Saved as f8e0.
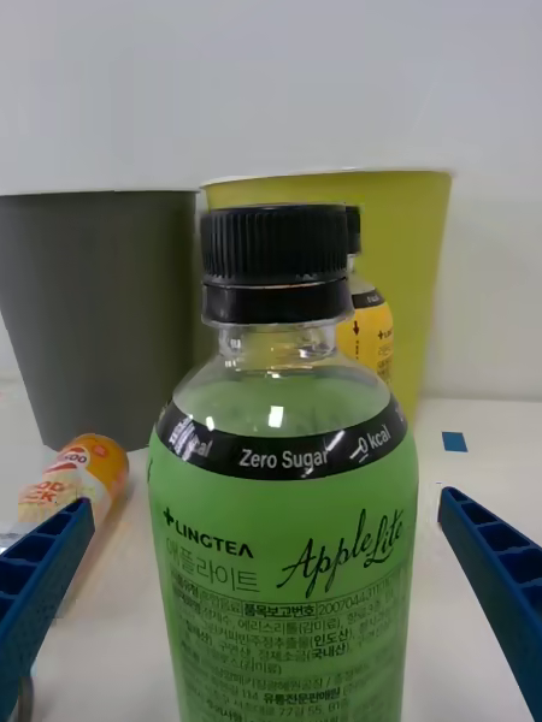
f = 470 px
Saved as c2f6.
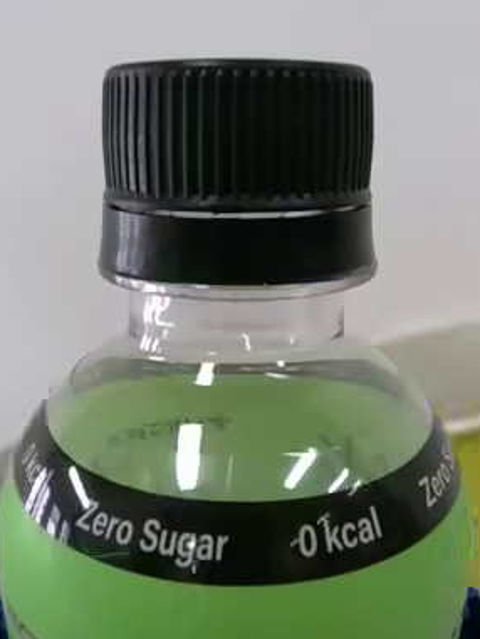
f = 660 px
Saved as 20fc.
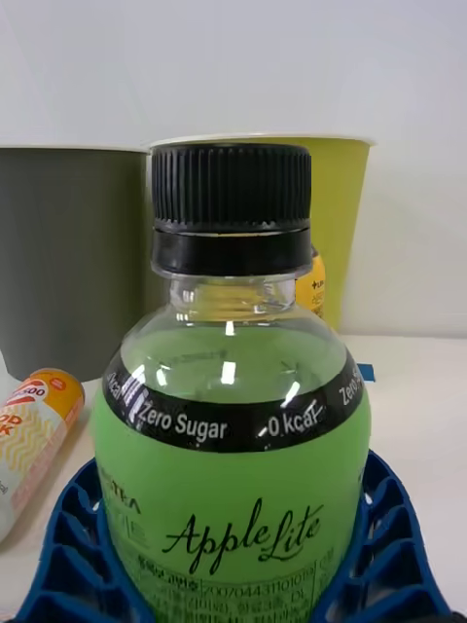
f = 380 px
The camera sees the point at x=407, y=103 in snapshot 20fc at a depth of 15.6 in.
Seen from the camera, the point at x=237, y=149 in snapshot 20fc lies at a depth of 3.1 in.
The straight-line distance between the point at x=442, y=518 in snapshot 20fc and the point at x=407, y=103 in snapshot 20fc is 15.2 in.
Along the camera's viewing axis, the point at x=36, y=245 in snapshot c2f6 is 18.0 in out.
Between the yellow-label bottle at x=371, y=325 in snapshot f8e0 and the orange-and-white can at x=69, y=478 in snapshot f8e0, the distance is 8.3 in.
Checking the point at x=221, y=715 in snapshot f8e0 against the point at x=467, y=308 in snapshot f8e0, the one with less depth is the point at x=221, y=715 in snapshot f8e0.
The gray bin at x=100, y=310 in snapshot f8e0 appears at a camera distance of 14.9 in.
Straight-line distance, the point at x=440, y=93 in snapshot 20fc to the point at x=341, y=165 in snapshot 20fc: 7.7 in.
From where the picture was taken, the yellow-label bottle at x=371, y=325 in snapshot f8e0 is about 8.3 in away.
